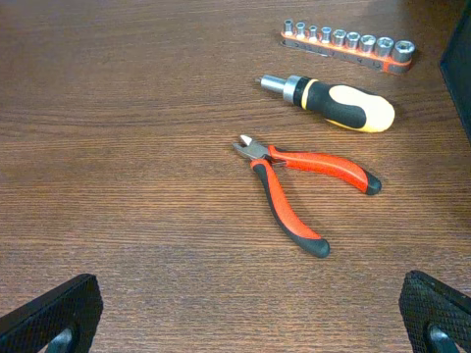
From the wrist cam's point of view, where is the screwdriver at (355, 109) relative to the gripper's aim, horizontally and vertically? 2.9 inches to the right / 0.6 inches up
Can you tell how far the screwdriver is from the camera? 8.9 inches
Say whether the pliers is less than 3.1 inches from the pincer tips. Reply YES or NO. NO
